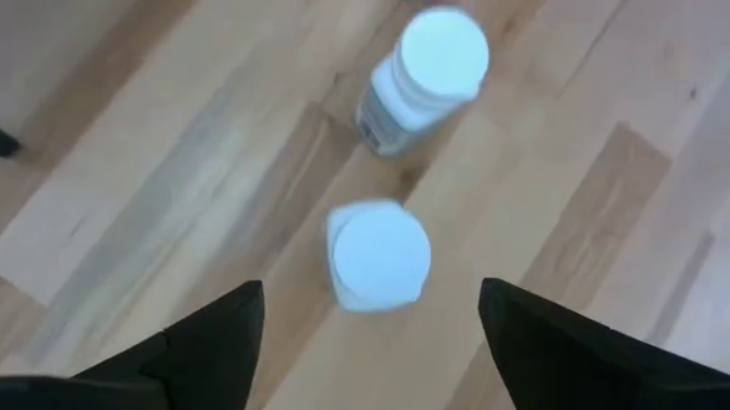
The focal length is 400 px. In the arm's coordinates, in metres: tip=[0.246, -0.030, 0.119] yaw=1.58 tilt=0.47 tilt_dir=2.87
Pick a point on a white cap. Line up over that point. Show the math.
White cap: pixel (444, 47)
Spot straight below the gripper: (323, 283)
Offset right in the picture ≈ 0.043 m
Offset up in the picture ≈ 0.101 m
Picture right, in the arm's axes = (cos(yaw), sin(yaw)) = (cos(1.58), sin(1.58)) = (-0.009, 1.000)
Picture up, in the arm's axes = (-sin(yaw), cos(yaw)) = (-1.000, -0.009)
Move = offset right · picture right + offset up · picture up = 0.043 · (-0.009, 1.000) + 0.101 · (-1.000, -0.009) = (-0.101, 0.042) m
Target = tip + move = (0.246, -0.030) + (-0.101, 0.042) = (0.145, 0.012) m
Distance to move = √((-0.101)² + 0.042²) = 0.109 m
Lined up to begin with (within 0.02 m)? 0.109 ≥ 0.02, so no
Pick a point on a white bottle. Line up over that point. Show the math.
White bottle: pixel (426, 79)
Spot straight below the gripper: (323, 283)
Offset right in the picture ≈ 0.035 m
Offset up in the picture ≈ 0.087 m
Picture right, in the arm's axes = (cos(yaw), sin(yaw)) = (cos(1.58), sin(1.58)) = (-0.009, 1.000)
Picture up, in the arm's axes = (-sin(yaw), cos(yaw)) = (-1.000, -0.009)
Move = offset right · picture right + offset up · picture up = 0.035 · (-0.009, 1.000) + 0.087 · (-1.000, -0.009) = (-0.087, 0.034) m
Target = tip + move = (0.246, -0.030) + (-0.087, 0.034) = (0.159, 0.004) m
Distance to move = √((-0.087)² + 0.034²) = 0.093 m
Lined up to begin with (within 0.02 m)? 0.093 ≥ 0.02, so no
